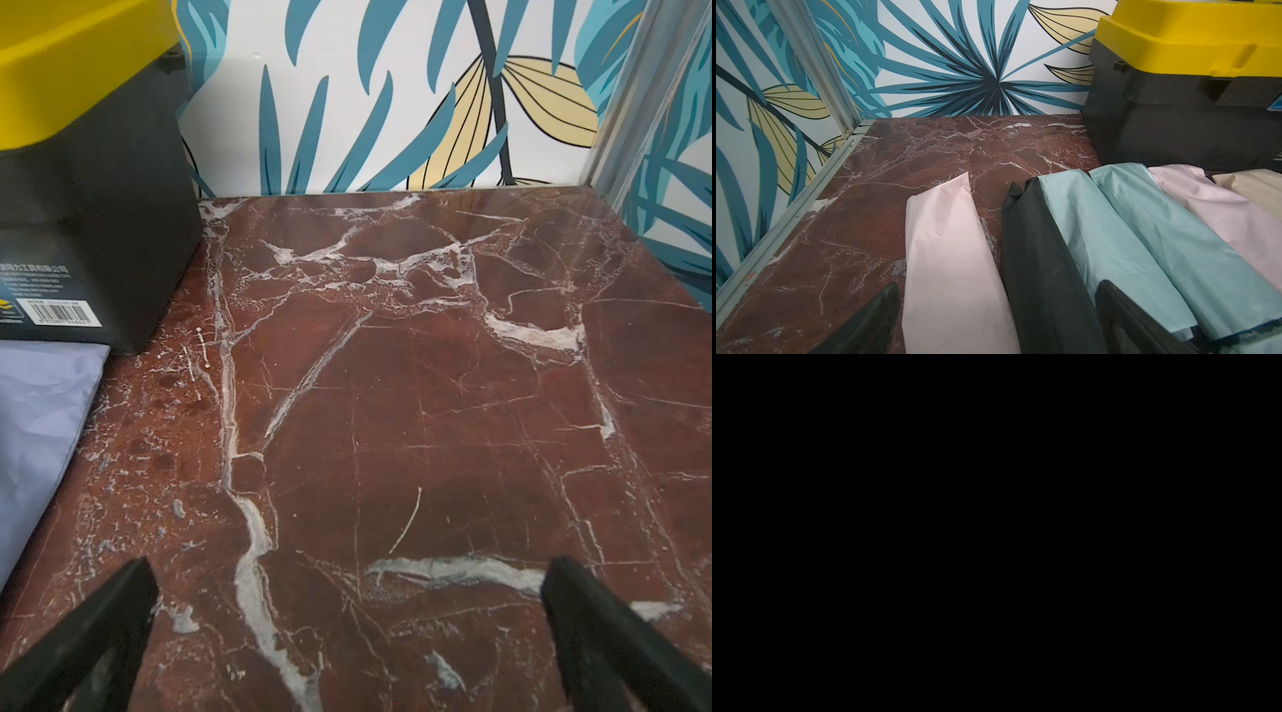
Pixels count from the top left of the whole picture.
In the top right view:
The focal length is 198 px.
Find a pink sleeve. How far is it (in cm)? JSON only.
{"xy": [949, 245], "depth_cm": 18.8}
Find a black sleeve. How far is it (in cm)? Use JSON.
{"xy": [1037, 245], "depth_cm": 16.1}
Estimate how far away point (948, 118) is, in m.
0.403
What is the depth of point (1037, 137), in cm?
35.8
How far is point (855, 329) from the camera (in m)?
0.066
